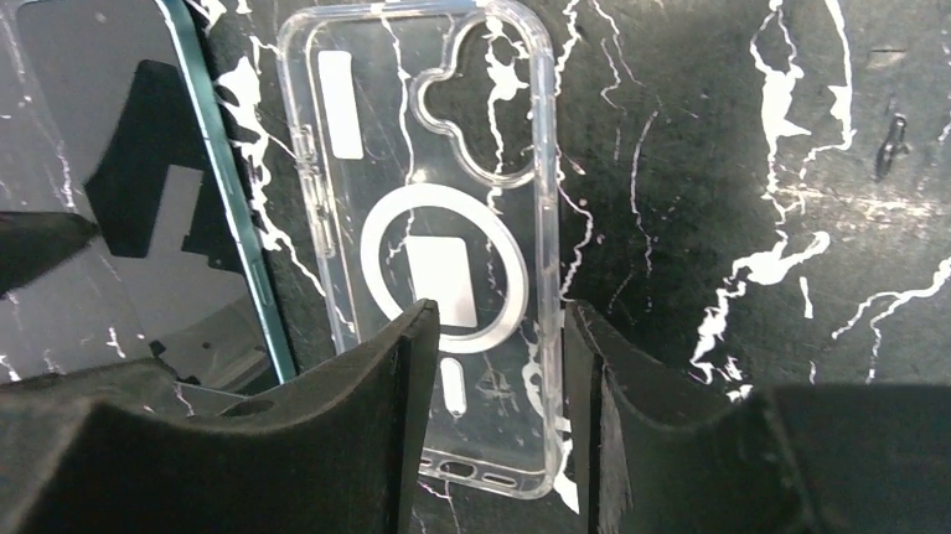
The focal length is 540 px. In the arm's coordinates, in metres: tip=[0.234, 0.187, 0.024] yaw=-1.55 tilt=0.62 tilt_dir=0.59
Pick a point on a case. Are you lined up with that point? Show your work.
Case: at (435, 227)
Going straight down, the gripper lands at: (514, 294)
Offset right in the picture: about -0.025 m
Offset up in the picture: about 0.019 m
Picture right, in the arm's axes = (cos(yaw), sin(yaw)) = (cos(-1.55), sin(-1.55)) = (0.021, -1.000)
Picture up, in the arm's axes = (-sin(yaw), cos(yaw)) = (1.000, 0.021)
Move = offset right * picture right + offset up * picture up = -0.025 * (0.021, -1.000) + 0.019 * (1.000, 0.021) = (0.018, 0.025) m
Goal = tip + move = (0.234, 0.187) + (0.018, 0.025) = (0.252, 0.212) m
Distance to move = sqrt(0.018^2 + 0.025^2) = 0.031 m
Lined up (within 0.02 m)? 0.031 >= 0.02, so no
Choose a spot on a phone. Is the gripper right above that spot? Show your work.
Phone: at (110, 47)
Going straight down, the gripper lands at: (514, 294)
Offset right in the picture: about -0.140 m
Offset up in the picture: about 0.070 m
Picture right, in the arm's axes = (cos(yaw), sin(yaw)) = (cos(-1.55), sin(-1.55)) = (0.021, -1.000)
Picture up, in the arm's axes = (-sin(yaw), cos(yaw)) = (1.000, 0.021)
Move = offset right * picture right + offset up * picture up = -0.140 * (0.021, -1.000) + 0.070 * (1.000, 0.021) = (0.067, 0.141) m
Goal = tip + move = (0.234, 0.187) + (0.067, 0.141) = (0.301, 0.328) m
Distance to move = sqrt(0.067^2 + 0.141^2) = 0.156 m
Lined up (within 0.02 m)? 0.156 >= 0.02, so no
